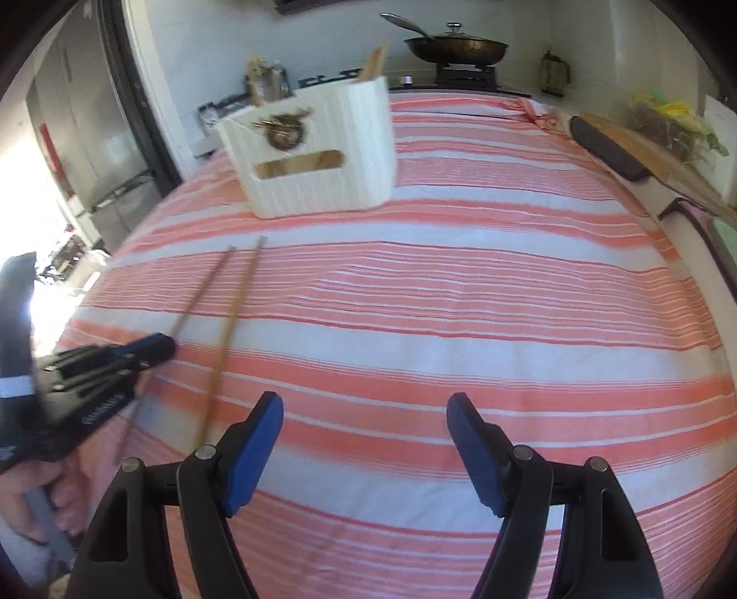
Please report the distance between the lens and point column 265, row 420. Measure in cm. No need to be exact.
about 9cm
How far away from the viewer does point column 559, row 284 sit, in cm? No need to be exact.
about 17cm
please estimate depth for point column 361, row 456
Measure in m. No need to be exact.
about 0.13m
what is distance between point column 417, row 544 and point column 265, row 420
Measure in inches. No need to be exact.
about 3in
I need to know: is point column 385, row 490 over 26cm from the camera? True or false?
false
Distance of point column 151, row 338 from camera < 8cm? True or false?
false
